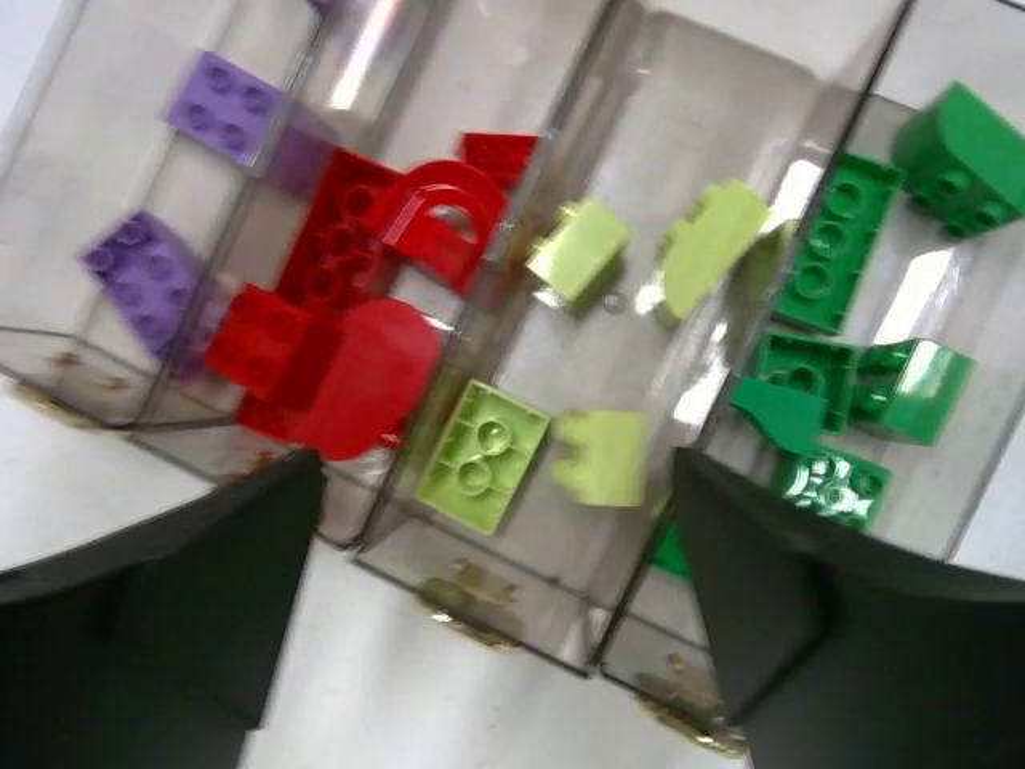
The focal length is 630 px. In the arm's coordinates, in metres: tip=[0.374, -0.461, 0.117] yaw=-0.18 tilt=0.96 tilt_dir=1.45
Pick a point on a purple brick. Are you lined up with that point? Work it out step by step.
Purple brick: at (226, 108)
Going straight down, the gripper lands at: (517, 452)
Offset right in the picture ≈ -0.109 m
Offset up in the picture ≈ 0.129 m
Picture right, in the arm's axes = (cos(yaw), sin(yaw)) = (cos(-0.18), sin(-0.18)) = (0.984, -0.179)
Picture up, in the arm's axes = (-sin(yaw), cos(yaw)) = (0.179, 0.984)
Move = offset right * picture right + offset up * picture up = -0.109 * (0.984, -0.179) + 0.129 * (0.179, 0.984) = (-0.084, 0.146) m
New position = tip + move = (0.374, -0.461) + (-0.084, 0.146) = (0.290, -0.315) m
Distance to move = sqrt((-0.084)^2 + 0.146^2) = 0.168 m
Lined up (within 0.02 m)? 0.168 >= 0.02, so no
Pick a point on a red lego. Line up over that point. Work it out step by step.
Red lego: at (268, 345)
Going straight down, the gripper lands at: (517, 452)
Offset right in the picture ≈ -0.078 m
Offset up in the picture ≈ 0.035 m
Picture right, in the arm's axes = (cos(yaw), sin(yaw)) = (cos(-0.18), sin(-0.18)) = (0.984, -0.179)
Picture up, in the arm's axes = (-sin(yaw), cos(yaw)) = (0.179, 0.984)
Move = offset right * picture right + offset up * picture up = -0.078 * (0.984, -0.179) + 0.035 * (0.179, 0.984) = (-0.070, 0.048) m
New position = tip + move = (0.374, -0.461) + (-0.070, 0.048) = (0.304, -0.413) m
Distance to move = sqrt((-0.070)^2 + 0.048^2) = 0.085 m
Lined up before moving (within 0.02 m)? 0.085 >= 0.02, so no
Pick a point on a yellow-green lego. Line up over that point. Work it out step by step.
Yellow-green lego: at (702, 244)
Going straight down, the gripper lands at: (517, 452)
Offset right in the picture ≈ 0.063 m
Offset up in the picture ≈ 0.068 m
Picture right, in the arm's axes = (cos(yaw), sin(yaw)) = (cos(-0.18), sin(-0.18)) = (0.984, -0.179)
Picture up, in the arm's axes = (-sin(yaw), cos(yaw)) = (0.179, 0.984)
Move = offset right * picture right + offset up * picture up = 0.063 * (0.984, -0.179) + 0.068 * (0.179, 0.984) = (0.074, 0.056) m
New position = tip + move = (0.374, -0.461) + (0.074, 0.056) = (0.448, -0.405) m
Distance to move = sqrt(0.074^2 + 0.056^2) = 0.093 m
Lined up before moving (within 0.02 m)? 0.093 >= 0.02, so no
